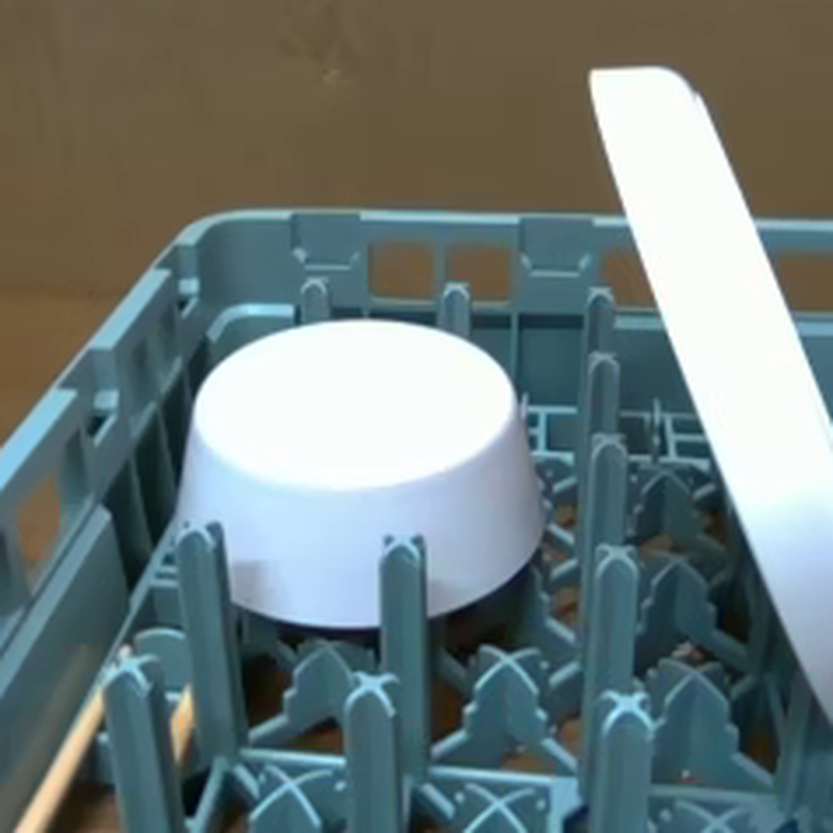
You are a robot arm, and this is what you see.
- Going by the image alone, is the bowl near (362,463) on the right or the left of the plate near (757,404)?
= left
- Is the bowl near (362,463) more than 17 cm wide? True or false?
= false
